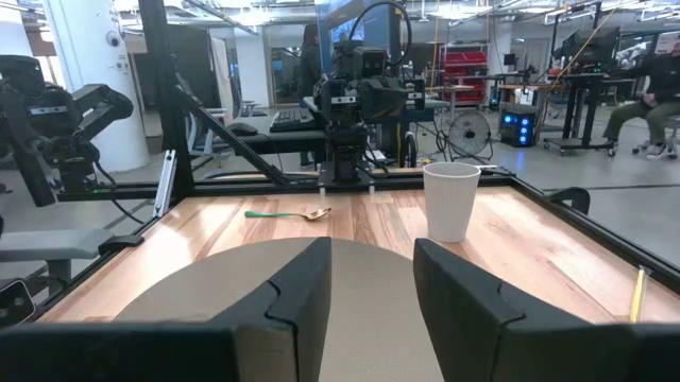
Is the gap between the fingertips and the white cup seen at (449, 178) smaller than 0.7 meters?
yes
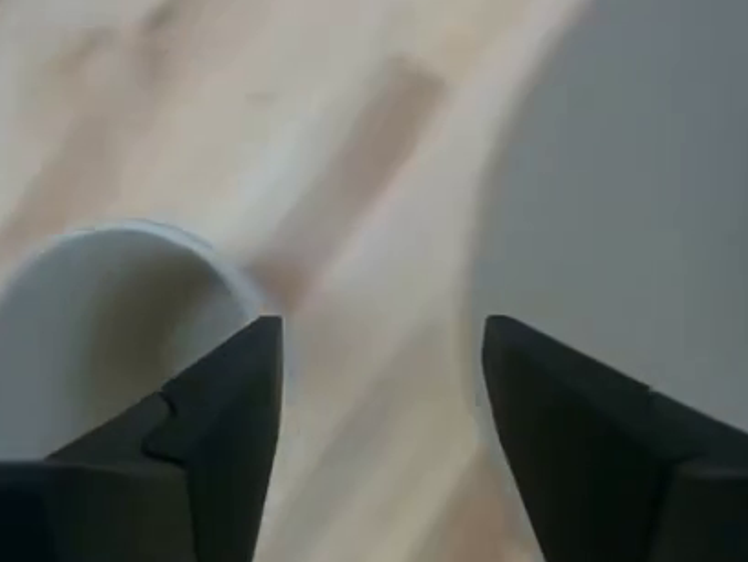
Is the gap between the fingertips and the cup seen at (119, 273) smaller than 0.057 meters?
no
